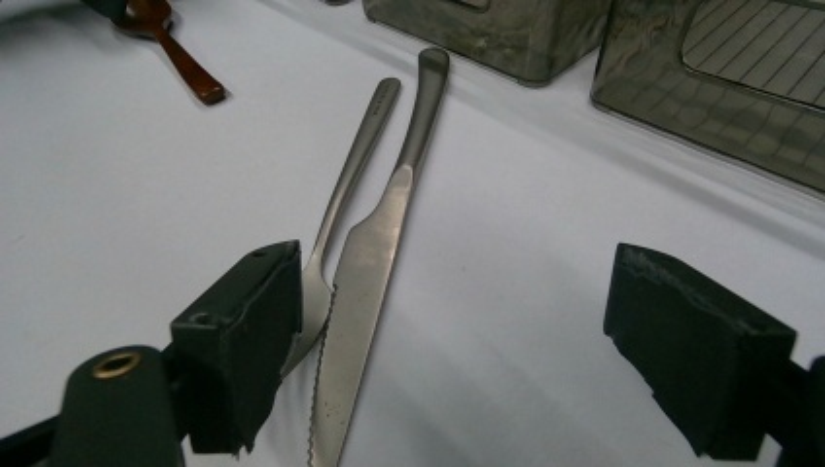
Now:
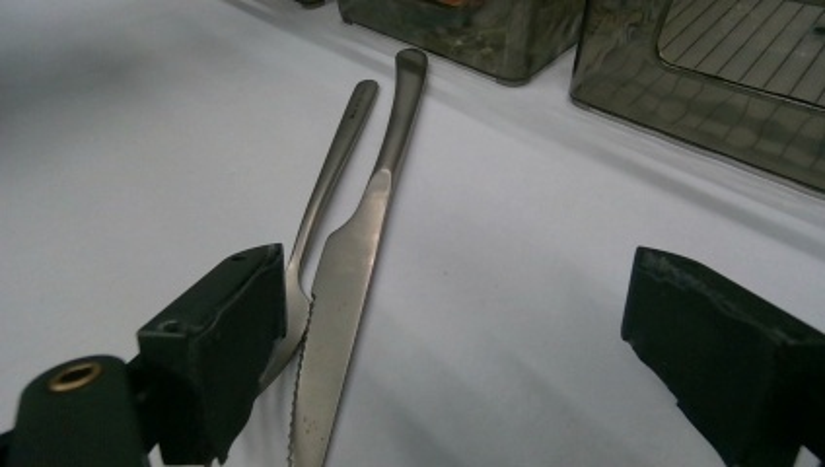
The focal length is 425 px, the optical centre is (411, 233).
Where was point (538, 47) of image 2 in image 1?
[560, 49]
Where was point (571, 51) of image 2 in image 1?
[593, 54]
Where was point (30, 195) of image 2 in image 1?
[64, 181]
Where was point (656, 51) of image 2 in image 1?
[679, 56]
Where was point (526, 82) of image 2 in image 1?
[547, 84]
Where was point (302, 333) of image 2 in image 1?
[324, 322]
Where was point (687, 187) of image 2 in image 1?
[706, 192]
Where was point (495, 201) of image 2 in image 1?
[513, 200]
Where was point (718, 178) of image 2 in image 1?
[738, 183]
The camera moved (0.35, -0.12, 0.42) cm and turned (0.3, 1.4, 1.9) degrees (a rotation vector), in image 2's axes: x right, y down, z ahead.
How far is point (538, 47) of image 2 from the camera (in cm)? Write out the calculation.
Same point in image 1: (560, 49)
Lens distortion: small
Corrected for the turn = (560, 49) rotated by (-0.3, -1.4, -1.9) degrees = (542, 48)
Shift in x = 542 - 538 = 4 px, too small to triangulate
Depth by eye ≈ 21.0 cm
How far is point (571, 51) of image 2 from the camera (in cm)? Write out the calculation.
Same point in image 1: (593, 54)
Lens distortion: small
Corrected for the turn = (593, 54) rotated by (-0.3, -1.4, -1.9) degrees = (575, 53)
Shift in x = 575 - 571 = 4 px, too small to triangulate
Depth by eye ≈ 23.5 cm
